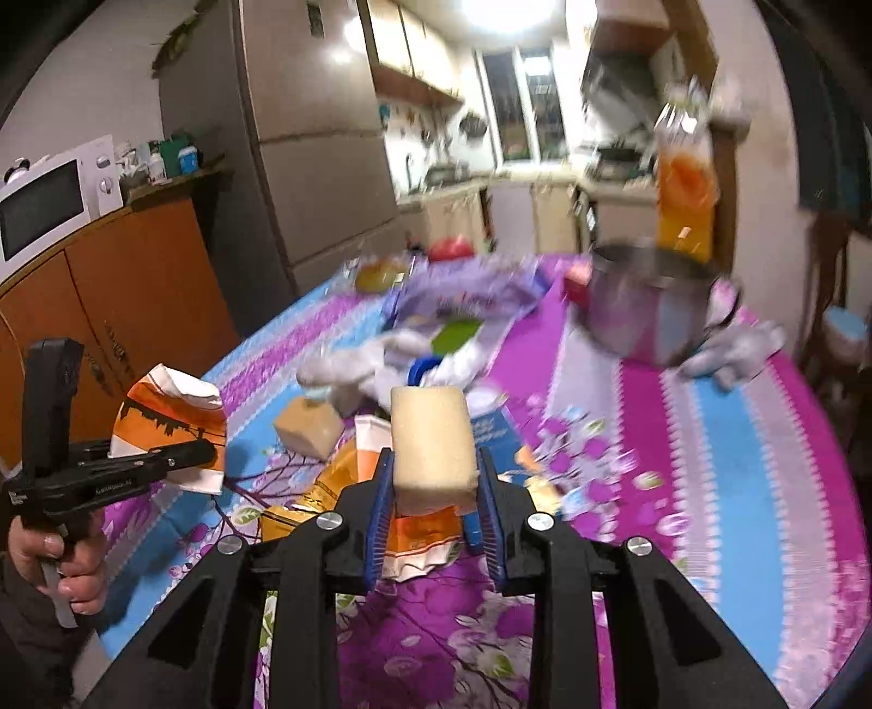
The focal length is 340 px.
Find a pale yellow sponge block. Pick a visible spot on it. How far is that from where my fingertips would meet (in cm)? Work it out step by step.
Where the fingertips would meet: pixel (438, 464), depth ≈ 12.9 cm
Pale yellow sponge block: pixel (433, 441), depth ≈ 12.8 cm
Ahead = object depth - fingertip depth = 12.8 - 12.9 = -0.1 cm
Right of the fingertips ≈ -0.2 cm
Down from the fingertips ≈ -1.0 cm
Straight-line distance = sqrt(ahead^2 + right^2 + down^2) = sqrt((-0.1)^2 + (-0.2)^2 + (-1.0)^2) = 1.0 cm
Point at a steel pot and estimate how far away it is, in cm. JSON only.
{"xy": [648, 305], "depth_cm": 24.3}
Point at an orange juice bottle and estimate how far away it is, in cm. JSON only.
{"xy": [684, 196], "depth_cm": 29.1}
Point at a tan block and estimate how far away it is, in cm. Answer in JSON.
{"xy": [309, 424], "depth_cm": 24.1}
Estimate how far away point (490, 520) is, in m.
0.089
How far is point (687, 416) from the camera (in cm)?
21.3
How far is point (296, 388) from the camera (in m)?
0.346
